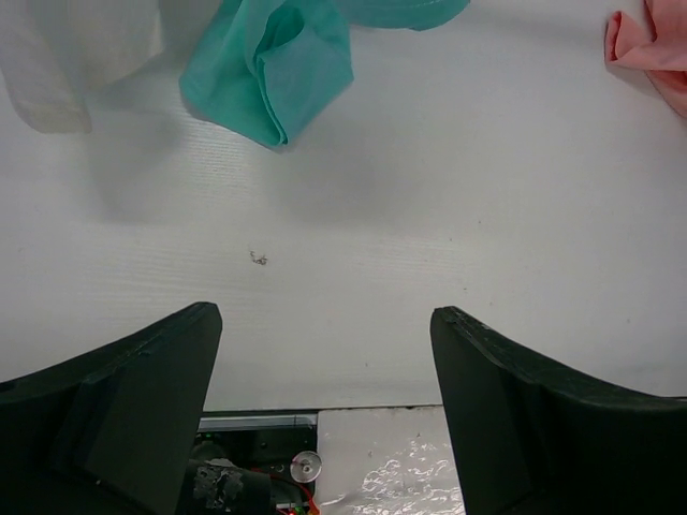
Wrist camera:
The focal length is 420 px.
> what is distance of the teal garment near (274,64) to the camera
12.7 inches
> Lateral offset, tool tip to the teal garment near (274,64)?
Left: 1.8 inches
